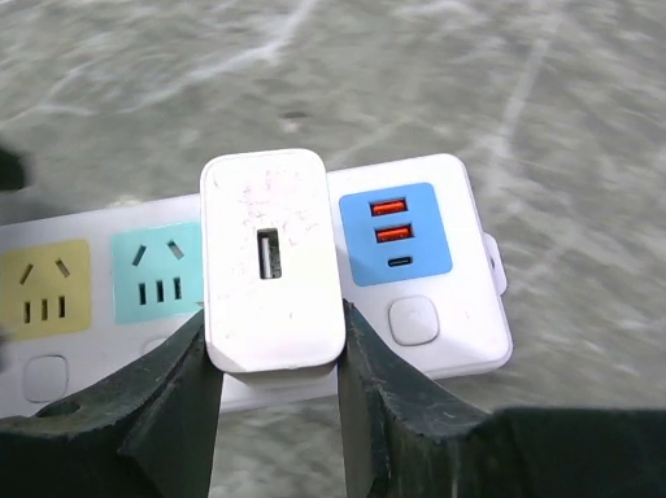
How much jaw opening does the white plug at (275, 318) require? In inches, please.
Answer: 1.2 in
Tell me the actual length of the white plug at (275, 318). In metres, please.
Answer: 0.054 m
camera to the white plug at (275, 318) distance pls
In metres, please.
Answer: 0.115 m
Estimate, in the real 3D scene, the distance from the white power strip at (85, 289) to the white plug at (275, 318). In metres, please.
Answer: 0.096 m
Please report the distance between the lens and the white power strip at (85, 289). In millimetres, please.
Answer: 180 mm
